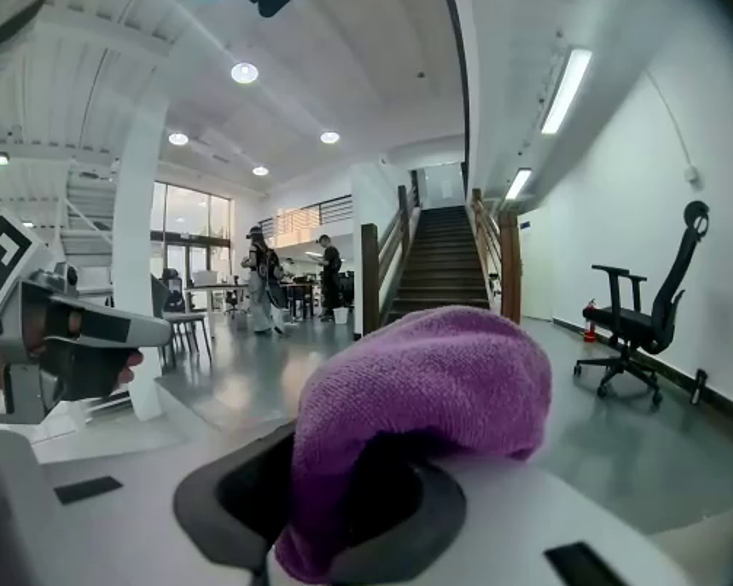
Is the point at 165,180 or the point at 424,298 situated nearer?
the point at 424,298

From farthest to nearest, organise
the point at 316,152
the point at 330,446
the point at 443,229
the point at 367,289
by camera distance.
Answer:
1. the point at 316,152
2. the point at 443,229
3. the point at 367,289
4. the point at 330,446

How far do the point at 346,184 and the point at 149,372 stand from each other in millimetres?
6817

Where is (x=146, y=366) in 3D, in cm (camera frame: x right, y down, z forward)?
(-152.5, 49.8, 102.7)

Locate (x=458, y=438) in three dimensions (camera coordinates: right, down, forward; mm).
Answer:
(33, 47, 64)

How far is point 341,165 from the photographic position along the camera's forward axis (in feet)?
21.29

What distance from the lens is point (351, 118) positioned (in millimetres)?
4963

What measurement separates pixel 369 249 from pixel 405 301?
0.84 meters

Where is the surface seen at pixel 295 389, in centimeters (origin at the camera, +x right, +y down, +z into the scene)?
(-41.3, 57.7, 118.2)

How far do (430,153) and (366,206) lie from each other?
17.322 ft

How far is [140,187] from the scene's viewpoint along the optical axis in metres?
1.00

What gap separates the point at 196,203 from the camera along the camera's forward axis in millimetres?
5708

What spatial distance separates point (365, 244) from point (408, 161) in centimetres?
570.2

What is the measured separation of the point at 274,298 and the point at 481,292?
2.66 metres

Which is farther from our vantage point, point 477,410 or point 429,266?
point 429,266

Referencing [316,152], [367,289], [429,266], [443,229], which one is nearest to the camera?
[367,289]

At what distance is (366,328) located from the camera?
7.656 ft

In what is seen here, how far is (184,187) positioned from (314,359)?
24.357 ft

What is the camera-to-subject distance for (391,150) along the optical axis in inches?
244.31

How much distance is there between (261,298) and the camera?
280.2cm

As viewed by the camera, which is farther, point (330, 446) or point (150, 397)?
point (150, 397)

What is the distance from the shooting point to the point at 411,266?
3455 mm

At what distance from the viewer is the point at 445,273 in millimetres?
3096
